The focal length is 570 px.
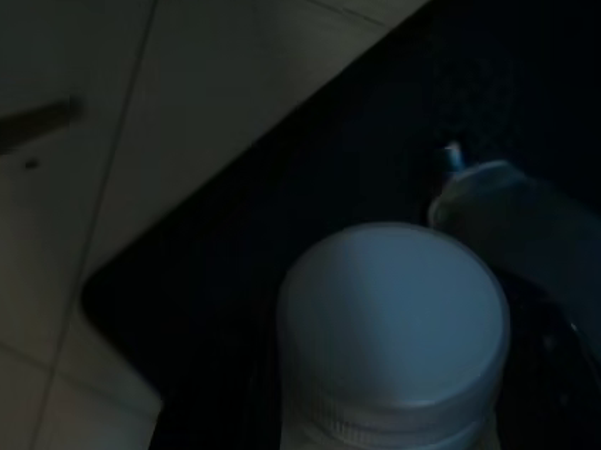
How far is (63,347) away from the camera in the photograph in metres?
0.76

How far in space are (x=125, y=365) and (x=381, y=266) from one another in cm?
71.6

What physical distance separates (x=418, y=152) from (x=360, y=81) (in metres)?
0.09

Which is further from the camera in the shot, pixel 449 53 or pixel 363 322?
pixel 449 53

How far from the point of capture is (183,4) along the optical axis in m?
0.59

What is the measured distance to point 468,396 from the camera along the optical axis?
2.86 inches

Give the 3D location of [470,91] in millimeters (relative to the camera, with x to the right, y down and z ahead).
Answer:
(167, -131, 544)

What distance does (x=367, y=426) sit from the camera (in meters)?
0.07

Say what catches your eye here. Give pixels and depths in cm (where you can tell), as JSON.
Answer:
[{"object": "bottle cap", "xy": [394, 320], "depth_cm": 7.9}, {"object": "clear bottle", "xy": [388, 402]}]

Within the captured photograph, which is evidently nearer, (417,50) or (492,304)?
(492,304)

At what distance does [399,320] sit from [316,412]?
1.7 centimetres

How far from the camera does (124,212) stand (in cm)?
66.9

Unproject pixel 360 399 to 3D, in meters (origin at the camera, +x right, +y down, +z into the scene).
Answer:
(0.008, 0.023, 0.073)

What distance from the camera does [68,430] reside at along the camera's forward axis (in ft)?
2.63

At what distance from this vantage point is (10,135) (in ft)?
1.83

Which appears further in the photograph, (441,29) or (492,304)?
(441,29)

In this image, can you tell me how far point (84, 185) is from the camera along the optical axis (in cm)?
66.9

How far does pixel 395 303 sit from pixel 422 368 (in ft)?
0.03
